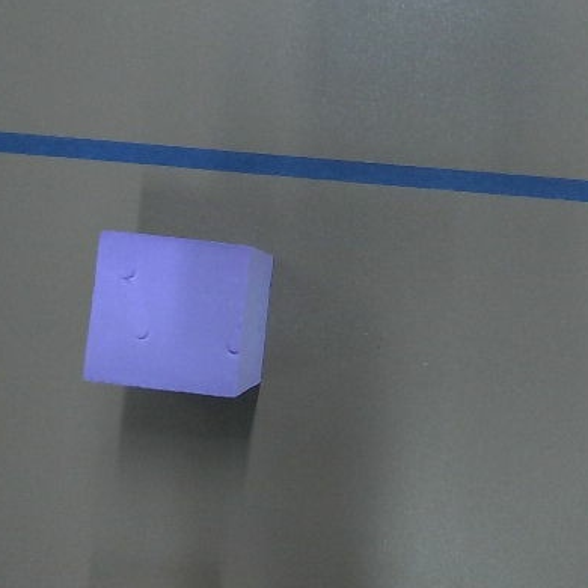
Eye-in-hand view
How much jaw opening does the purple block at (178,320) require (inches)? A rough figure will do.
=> The purple block at (178,320): about 3 in.
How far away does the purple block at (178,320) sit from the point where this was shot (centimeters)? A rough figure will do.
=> Somewhere near 27 cm.
